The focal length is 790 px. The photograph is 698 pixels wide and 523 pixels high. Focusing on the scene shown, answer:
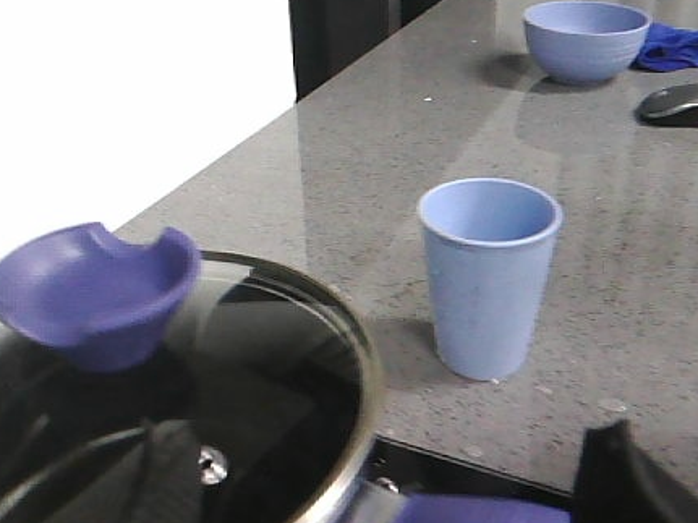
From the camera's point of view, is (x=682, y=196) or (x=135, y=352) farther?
(x=682, y=196)

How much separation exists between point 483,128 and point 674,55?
32.4 cm

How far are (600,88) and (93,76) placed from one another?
58.7cm

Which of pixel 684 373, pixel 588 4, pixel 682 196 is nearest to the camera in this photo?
pixel 684 373

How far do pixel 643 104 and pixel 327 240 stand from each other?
0.416m

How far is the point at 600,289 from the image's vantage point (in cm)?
56.9

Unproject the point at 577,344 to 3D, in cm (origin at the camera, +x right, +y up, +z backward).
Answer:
(15.0, -5.4, -51.5)

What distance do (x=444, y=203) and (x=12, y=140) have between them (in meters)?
0.290

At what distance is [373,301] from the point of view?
1.848 feet

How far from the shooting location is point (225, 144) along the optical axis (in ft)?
2.564

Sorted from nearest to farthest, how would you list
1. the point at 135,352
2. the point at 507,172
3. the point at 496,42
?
the point at 135,352 < the point at 507,172 < the point at 496,42

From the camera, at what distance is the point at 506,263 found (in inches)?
16.94

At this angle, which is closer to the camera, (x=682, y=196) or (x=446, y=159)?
(x=682, y=196)

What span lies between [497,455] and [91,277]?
261 mm

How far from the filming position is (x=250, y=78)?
0.804 m

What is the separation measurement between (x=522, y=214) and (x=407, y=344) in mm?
114

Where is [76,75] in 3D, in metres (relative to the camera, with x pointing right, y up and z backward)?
(-0.194, 0.133, -0.582)

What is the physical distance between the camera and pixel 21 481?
256 millimetres

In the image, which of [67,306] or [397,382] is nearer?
[67,306]

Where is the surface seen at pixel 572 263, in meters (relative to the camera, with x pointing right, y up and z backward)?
(0.171, -0.001, -0.599)

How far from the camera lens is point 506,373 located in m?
0.486

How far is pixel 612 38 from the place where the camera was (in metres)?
0.861

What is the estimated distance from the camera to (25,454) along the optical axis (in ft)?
0.862
